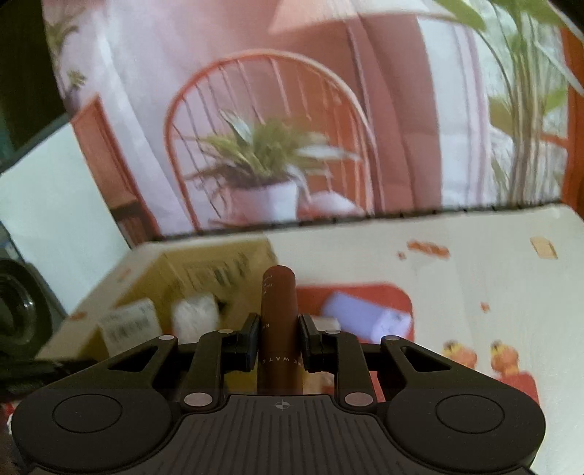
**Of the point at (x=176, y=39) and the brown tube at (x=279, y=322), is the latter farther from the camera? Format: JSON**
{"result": false}

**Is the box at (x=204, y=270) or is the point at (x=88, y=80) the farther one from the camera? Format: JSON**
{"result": "point at (x=88, y=80)"}

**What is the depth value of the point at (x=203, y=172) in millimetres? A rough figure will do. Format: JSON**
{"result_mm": 525}

